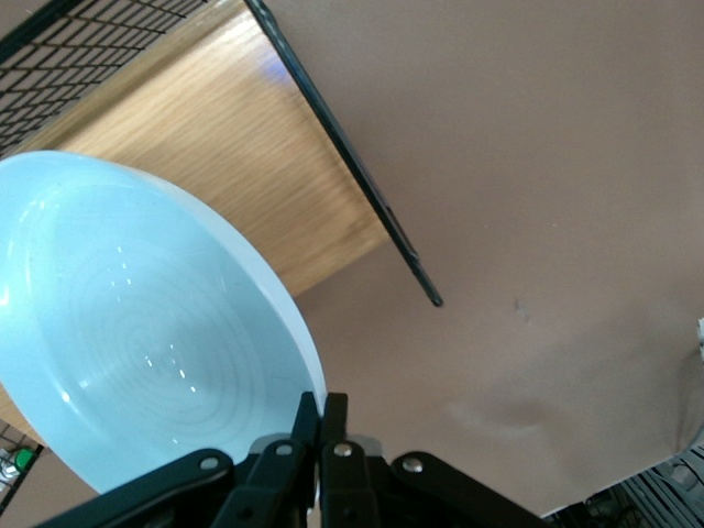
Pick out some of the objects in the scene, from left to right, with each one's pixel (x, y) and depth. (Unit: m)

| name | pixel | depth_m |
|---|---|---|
| green bottle cap | [23, 457] | 0.494 |
| black wire mesh basket | [66, 48] | 0.322 |
| wooden shelf | [211, 110] | 0.212 |

